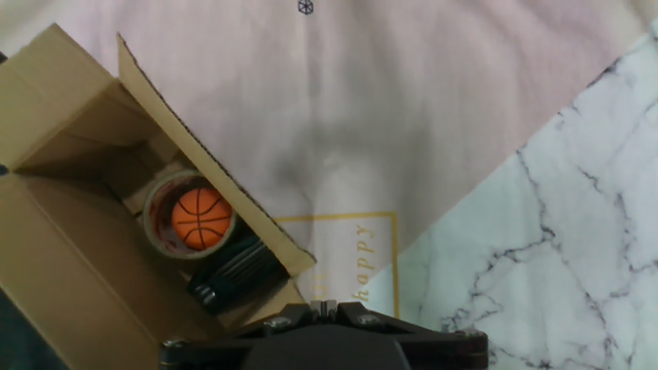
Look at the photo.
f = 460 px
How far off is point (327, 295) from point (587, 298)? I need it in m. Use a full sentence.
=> The real-world distance between point (587, 298) and point (327, 295) is approximately 0.267 metres.
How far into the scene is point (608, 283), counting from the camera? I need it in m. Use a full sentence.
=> The camera's distance to point (608, 283) comes out to 0.480 metres.
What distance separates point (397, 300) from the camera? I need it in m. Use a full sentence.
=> Point (397, 300) lies at roughly 0.478 metres from the camera.
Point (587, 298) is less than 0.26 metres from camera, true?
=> no
